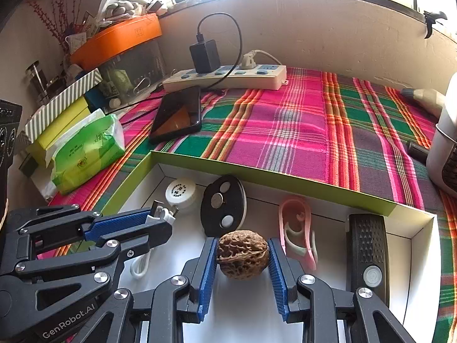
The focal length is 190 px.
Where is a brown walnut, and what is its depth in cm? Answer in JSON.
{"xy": [242, 254], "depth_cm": 10.1}
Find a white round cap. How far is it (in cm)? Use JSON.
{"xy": [181, 192], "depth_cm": 14.8}
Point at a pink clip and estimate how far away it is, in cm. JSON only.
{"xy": [296, 228], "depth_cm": 12.1}
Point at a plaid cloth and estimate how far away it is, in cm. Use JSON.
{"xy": [289, 124], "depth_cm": 21.2}
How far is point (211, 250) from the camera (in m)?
0.105
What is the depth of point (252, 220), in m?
0.144
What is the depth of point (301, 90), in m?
0.275
